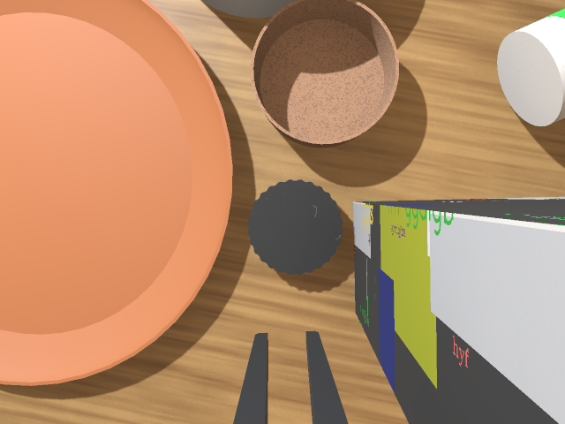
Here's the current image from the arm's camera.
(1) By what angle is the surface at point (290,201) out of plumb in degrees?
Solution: 90
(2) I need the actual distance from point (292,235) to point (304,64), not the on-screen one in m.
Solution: 0.085
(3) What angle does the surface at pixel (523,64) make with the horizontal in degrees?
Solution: 90
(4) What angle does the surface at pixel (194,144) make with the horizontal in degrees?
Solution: 23
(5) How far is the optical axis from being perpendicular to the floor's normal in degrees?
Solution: 87
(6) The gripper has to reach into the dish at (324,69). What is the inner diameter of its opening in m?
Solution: 0.064
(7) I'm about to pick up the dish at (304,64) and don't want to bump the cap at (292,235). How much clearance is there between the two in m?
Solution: 0.017
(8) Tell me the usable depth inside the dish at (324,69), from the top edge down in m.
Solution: 0.022
